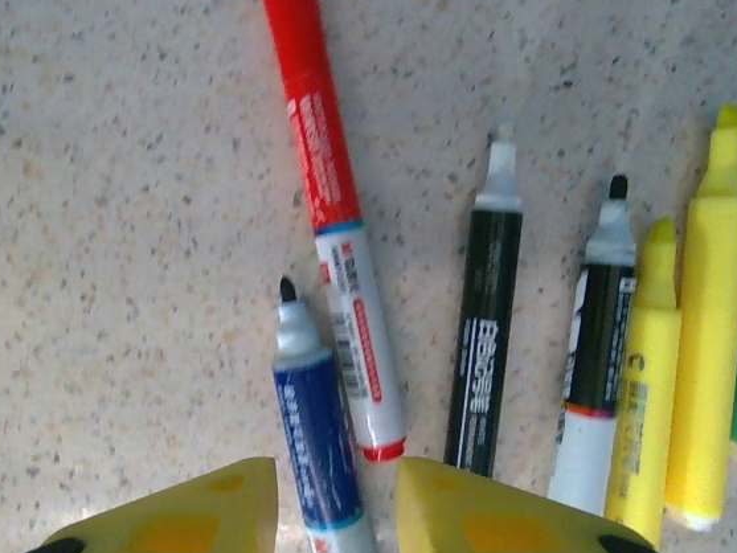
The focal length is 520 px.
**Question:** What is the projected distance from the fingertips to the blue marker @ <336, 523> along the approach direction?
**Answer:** 39 millimetres.

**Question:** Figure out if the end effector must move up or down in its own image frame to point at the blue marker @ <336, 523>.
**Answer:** Down.

